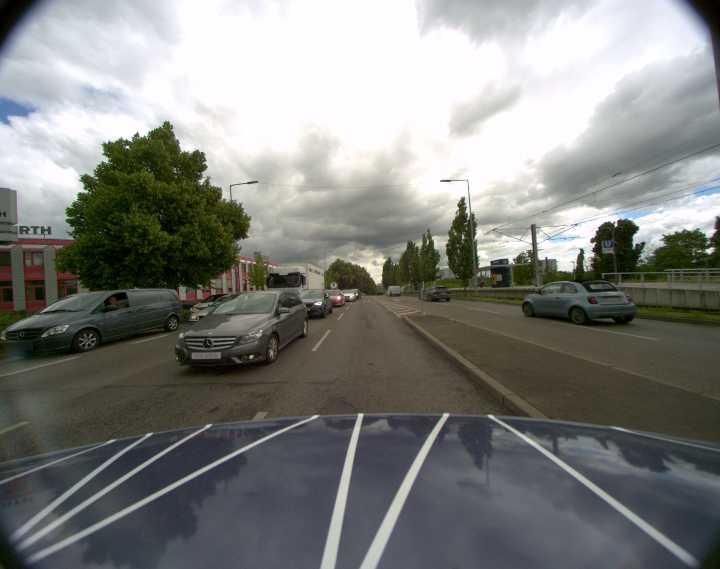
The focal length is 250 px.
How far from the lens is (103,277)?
12.6 meters

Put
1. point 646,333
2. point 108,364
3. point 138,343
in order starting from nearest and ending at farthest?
point 108,364, point 646,333, point 138,343

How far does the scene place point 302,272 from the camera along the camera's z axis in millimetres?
18485

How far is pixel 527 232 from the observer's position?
25873 mm

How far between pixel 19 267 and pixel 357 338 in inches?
1438

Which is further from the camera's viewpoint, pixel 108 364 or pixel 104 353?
pixel 104 353

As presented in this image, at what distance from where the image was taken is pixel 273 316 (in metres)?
5.77

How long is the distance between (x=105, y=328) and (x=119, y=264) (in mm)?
7440

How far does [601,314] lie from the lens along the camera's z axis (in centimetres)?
776

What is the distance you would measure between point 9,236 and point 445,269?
64729 millimetres

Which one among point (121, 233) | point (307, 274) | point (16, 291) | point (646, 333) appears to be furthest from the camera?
point (16, 291)

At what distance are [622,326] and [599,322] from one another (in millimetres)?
585

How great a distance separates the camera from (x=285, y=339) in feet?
20.5

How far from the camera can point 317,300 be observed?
43.0 feet

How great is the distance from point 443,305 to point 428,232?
854 inches

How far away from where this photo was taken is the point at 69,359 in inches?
277

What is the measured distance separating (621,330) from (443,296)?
1336 cm

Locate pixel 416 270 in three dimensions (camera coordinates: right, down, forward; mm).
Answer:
(9045, -2793, 41697)

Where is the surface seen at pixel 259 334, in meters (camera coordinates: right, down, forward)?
(-2.02, 0.92, 5.00)

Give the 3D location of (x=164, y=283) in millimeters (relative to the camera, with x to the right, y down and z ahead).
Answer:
(-13322, -253, 17110)

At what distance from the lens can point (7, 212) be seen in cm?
1537

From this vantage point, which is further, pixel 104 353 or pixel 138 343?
pixel 138 343

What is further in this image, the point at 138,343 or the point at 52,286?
the point at 52,286
